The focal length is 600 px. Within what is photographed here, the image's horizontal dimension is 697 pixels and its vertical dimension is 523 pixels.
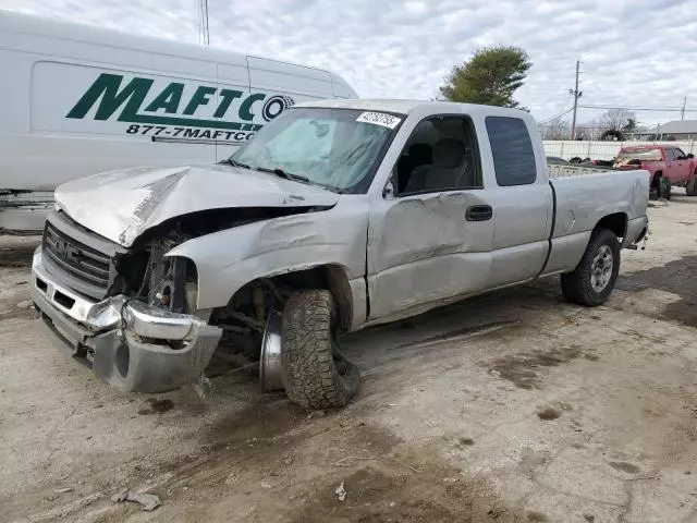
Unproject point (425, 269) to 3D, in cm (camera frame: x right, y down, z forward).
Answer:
(53, 6, 410)

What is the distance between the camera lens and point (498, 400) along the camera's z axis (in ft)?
12.7

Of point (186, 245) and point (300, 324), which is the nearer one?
point (186, 245)

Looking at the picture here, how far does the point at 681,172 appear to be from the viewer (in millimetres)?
20797

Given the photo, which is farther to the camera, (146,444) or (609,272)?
(609,272)

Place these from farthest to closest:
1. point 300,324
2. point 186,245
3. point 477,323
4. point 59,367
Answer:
point 477,323 > point 59,367 > point 300,324 > point 186,245

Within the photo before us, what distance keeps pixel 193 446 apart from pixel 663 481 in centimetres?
244

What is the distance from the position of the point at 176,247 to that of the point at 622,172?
5075 millimetres

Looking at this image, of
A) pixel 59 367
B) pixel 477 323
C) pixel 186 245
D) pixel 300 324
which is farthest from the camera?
pixel 477 323

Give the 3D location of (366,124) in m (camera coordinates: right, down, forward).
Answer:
(0.13, -0.95, 4.15)

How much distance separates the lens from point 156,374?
9.39 feet

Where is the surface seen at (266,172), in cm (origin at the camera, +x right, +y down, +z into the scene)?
(-56, -60, 405)

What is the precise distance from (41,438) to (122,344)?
779 millimetres

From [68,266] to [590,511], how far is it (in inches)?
118

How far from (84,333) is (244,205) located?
104cm

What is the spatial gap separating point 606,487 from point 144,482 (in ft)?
7.37

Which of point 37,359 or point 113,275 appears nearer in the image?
point 113,275

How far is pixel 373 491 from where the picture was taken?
9.28ft

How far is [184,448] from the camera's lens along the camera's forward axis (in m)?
3.16

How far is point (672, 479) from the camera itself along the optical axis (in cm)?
304

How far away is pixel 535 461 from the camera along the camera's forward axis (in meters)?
3.16

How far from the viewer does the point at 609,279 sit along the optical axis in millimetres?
6297

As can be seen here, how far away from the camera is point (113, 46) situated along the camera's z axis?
6.90 meters
